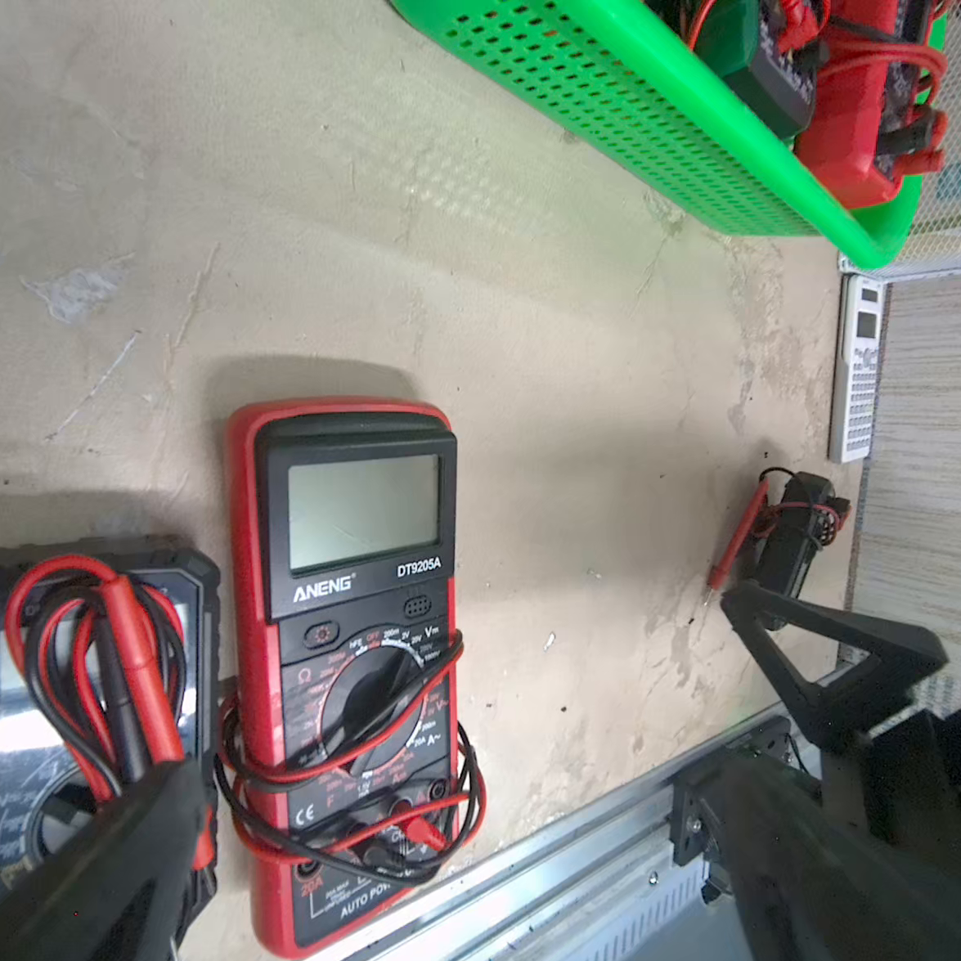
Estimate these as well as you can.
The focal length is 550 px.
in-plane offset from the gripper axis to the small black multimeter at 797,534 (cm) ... 25.5 to the right, 13.8 down
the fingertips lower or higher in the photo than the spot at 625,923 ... higher
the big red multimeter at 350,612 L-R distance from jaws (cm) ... 4.0 to the left
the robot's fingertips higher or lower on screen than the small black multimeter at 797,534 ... lower
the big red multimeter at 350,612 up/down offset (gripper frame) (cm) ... 4.0 down
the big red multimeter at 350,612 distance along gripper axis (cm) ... 9.2
